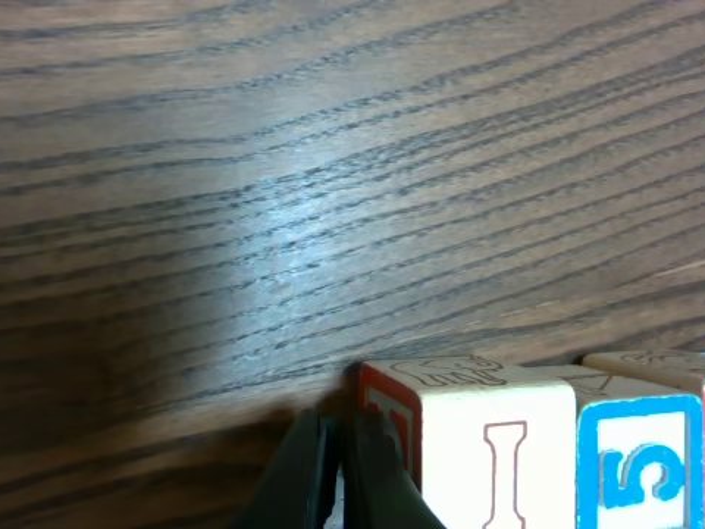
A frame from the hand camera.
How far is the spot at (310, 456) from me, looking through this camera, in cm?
7.0 centimeters
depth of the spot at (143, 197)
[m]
0.090 meters
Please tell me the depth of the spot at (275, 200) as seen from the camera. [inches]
3.9 inches
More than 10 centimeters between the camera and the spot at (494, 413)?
No
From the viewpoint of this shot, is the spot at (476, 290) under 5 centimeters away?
No
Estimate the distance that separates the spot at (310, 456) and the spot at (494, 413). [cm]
3.1 centimeters
